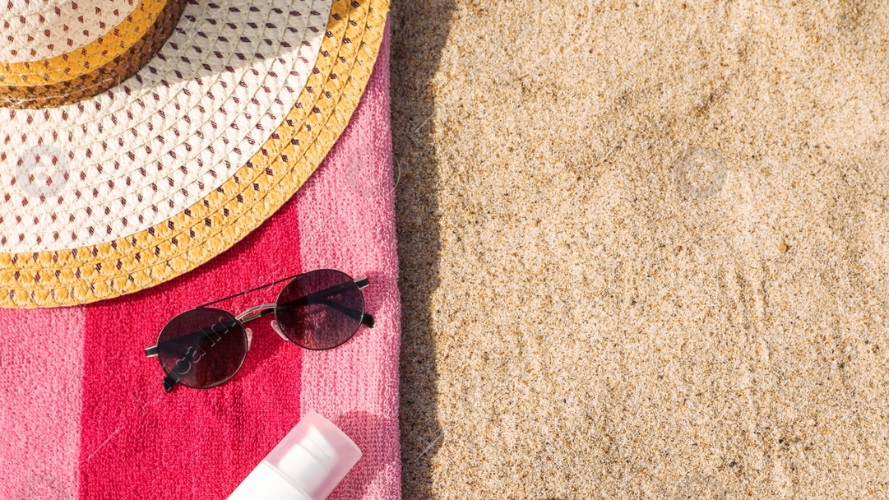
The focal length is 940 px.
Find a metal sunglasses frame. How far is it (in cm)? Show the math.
Location: (257, 315)
Endpoints: (146, 358), (368, 284)
Apparent size = √((368 − 146)² + (358 − 284)²) = 234 px
True size ≈ 14.4 cm
Distance from the camera = focal length × true size / apparent size = 940 × 14.4 / 234 = 57.8 cm
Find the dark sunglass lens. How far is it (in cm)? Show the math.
Location: (320, 308)
Endpoints: (277, 321), (363, 298)
Apparent size = √((363 − 277)² + (321 − 298)²) = 89 px
True size ≈ 5.4 cm
Distance from the camera = focal length × true size / apparent size = 940 × 5.4 / 89 = 57.0 cm
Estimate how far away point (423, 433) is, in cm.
59.9
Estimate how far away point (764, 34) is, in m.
0.629
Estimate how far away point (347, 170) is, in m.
0.591
